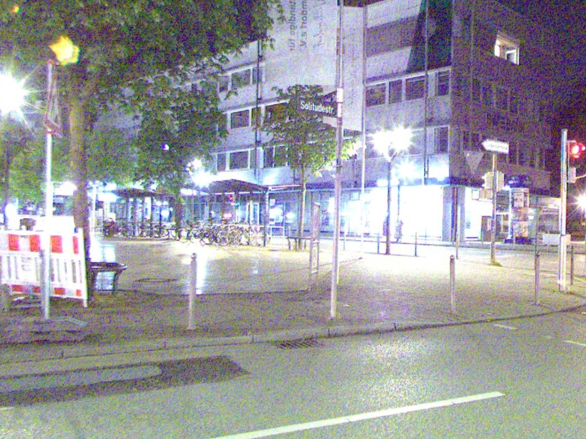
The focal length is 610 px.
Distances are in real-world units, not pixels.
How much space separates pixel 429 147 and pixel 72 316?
110 feet

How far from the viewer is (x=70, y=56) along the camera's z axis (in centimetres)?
999

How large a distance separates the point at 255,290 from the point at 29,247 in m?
3.55

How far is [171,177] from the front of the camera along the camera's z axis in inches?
1253

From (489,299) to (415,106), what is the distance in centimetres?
3022

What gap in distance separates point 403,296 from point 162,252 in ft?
35.1

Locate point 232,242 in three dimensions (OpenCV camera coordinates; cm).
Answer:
(-230, 89, 2494)

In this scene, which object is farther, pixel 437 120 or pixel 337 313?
pixel 437 120

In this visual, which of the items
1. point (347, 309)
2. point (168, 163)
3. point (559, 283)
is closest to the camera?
point (347, 309)

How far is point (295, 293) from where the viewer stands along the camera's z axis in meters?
10.6

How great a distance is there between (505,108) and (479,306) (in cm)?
3465

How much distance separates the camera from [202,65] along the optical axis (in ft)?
34.7

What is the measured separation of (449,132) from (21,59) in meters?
32.0

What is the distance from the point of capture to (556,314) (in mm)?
9023

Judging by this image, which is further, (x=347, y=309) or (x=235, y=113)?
(x=235, y=113)

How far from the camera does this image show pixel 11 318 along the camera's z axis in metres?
8.15

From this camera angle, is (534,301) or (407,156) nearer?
(534,301)

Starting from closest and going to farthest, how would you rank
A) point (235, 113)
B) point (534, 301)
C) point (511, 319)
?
1. point (511, 319)
2. point (534, 301)
3. point (235, 113)

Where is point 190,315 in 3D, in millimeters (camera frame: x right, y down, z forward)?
(-1307, 1215, 8254)

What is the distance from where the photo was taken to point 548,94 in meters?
44.9

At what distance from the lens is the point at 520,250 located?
83.1ft

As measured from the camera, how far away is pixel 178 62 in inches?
398

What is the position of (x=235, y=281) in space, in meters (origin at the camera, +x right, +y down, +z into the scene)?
(-1.08, 1.16, 12.09)
